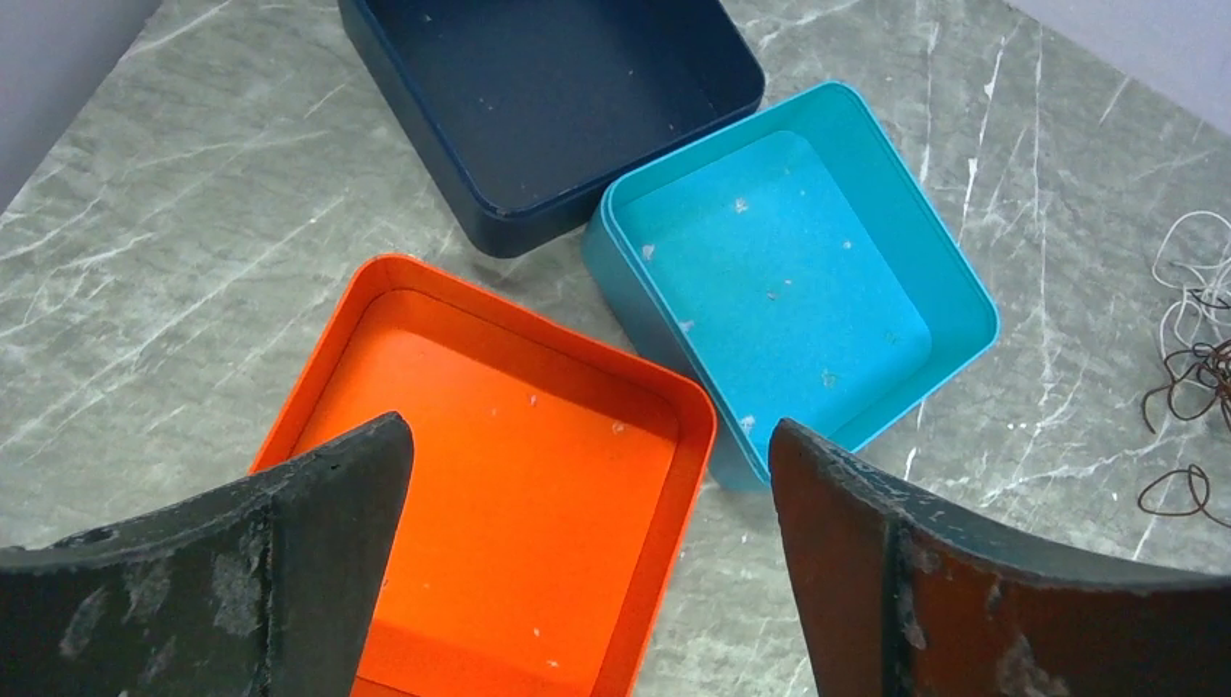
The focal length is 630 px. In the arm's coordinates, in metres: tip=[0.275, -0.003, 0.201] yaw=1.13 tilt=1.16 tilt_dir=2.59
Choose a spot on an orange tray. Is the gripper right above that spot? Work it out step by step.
Orange tray: pixel (562, 429)
Going straight down, the gripper lands at: (505, 474)
Offset right in the picture ≈ 0.029 m
Offset up in the picture ≈ 0.026 m
Picture right, in the arm's axes = (cos(yaw), sin(yaw)) = (cos(1.13), sin(1.13)) = (0.427, 0.904)
Picture up, in the arm's axes = (-sin(yaw), cos(yaw)) = (-0.904, 0.427)
Move = offset right × picture right + offset up × picture up = 0.029 × (0.427, 0.904) + 0.026 × (-0.904, 0.427) = (-0.011, 0.037) m
New position = tip + move = (0.275, -0.003) + (-0.011, 0.037) = (0.264, 0.034) m
Length of the move = √((-0.011)² + 0.037²) = 0.039 m
Lined up (within 0.02 m)? 0.039 ≥ 0.02, so no
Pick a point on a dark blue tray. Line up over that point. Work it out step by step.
Dark blue tray: pixel (545, 93)
Going straight down, the gripper lands at: (505, 474)
Offset right in the picture ≈ 0.010 m
Offset up in the picture ≈ 0.228 m
Picture right, in the arm's axes = (cos(yaw), sin(yaw)) = (cos(1.13), sin(1.13)) = (0.427, 0.904)
Picture up, in the arm's axes = (-sin(yaw), cos(yaw)) = (-0.904, 0.427)
Move = offset right × picture right + offset up × picture up = 0.010 × (0.427, 0.904) + 0.228 × (-0.904, 0.427) = (-0.202, 0.106) m
New position = tip + move = (0.275, -0.003) + (-0.202, 0.106) = (0.073, 0.103) m
Length of the move = √((-0.202)² + 0.106²) = 0.228 m
Lined up before moving (within 0.02 m)? 0.228 ≥ 0.02, so no
